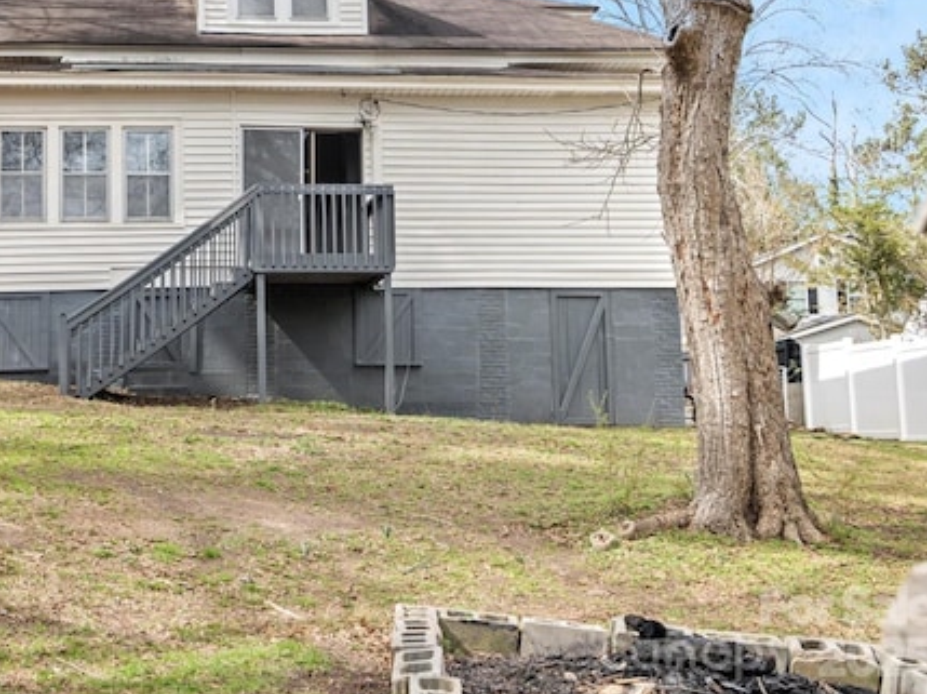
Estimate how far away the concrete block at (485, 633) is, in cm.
600.8
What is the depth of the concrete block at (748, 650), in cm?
553.1
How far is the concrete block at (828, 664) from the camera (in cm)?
544.1
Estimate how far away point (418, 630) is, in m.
5.871
